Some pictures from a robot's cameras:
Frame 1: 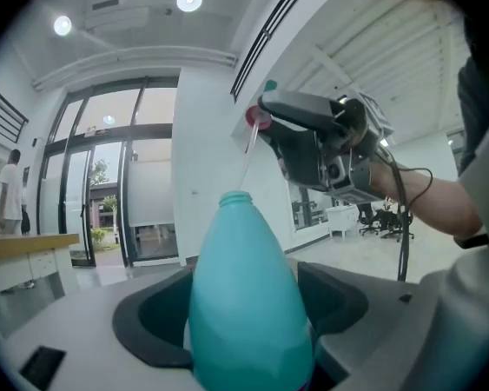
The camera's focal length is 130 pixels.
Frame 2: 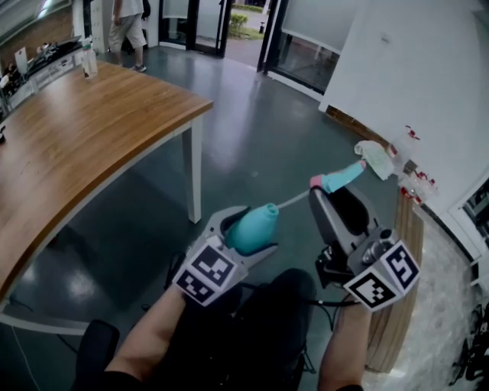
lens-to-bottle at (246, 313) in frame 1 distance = 2 in.
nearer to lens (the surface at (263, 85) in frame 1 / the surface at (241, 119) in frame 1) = The surface at (263, 85) in frame 1.
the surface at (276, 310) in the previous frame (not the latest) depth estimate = 2 in.
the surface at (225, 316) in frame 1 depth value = 2 in.
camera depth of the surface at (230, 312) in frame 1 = 2 in.
